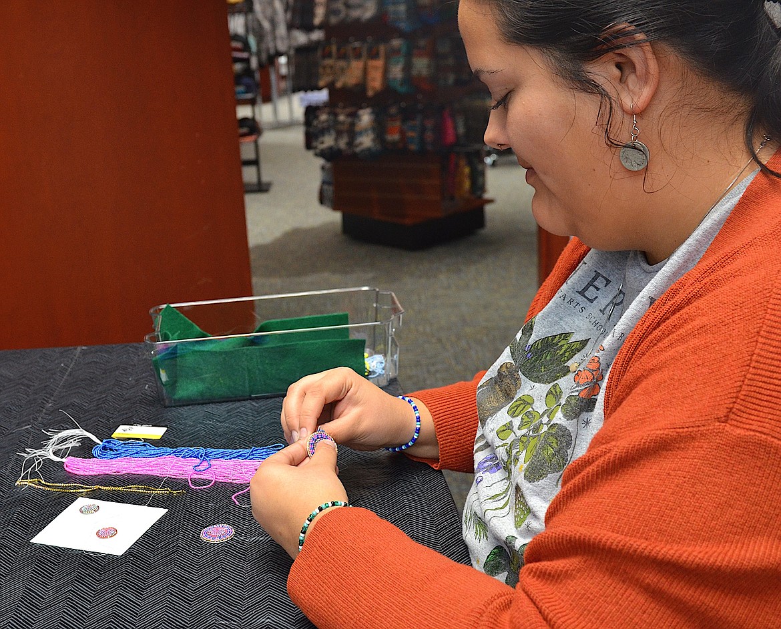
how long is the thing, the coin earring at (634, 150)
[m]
about 0.05m

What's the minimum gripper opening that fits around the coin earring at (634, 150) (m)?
about 0.02m

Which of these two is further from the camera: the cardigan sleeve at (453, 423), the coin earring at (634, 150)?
the cardigan sleeve

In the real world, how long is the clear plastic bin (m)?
about 0.29m

